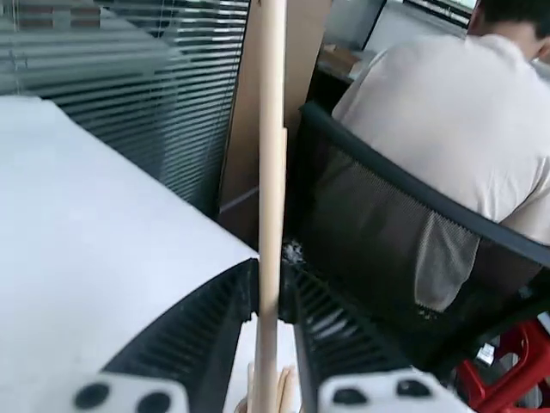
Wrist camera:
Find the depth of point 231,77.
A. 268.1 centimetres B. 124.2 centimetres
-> B. 124.2 centimetres
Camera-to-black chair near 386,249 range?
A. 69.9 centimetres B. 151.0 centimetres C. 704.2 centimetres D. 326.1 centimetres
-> A. 69.9 centimetres
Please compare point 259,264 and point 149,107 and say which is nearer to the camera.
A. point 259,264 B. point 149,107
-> A. point 259,264
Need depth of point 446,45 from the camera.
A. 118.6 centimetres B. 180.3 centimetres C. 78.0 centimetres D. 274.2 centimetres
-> C. 78.0 centimetres
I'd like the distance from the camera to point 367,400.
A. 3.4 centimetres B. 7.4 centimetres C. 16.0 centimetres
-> B. 7.4 centimetres
